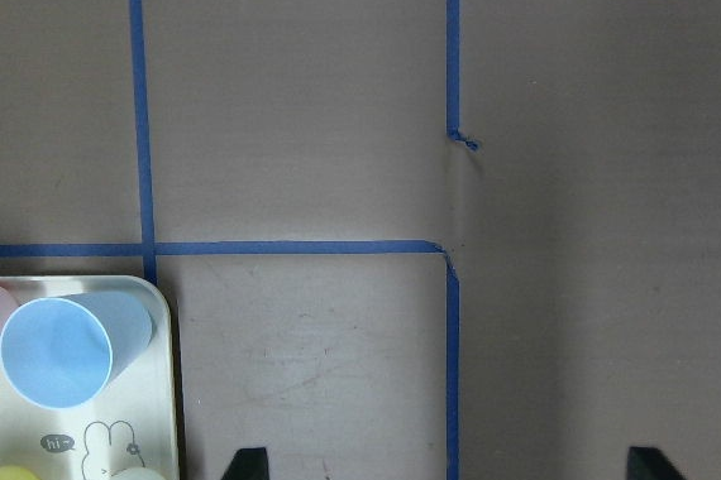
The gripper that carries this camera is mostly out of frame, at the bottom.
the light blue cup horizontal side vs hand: left
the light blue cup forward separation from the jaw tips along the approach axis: 27.5 centimeters
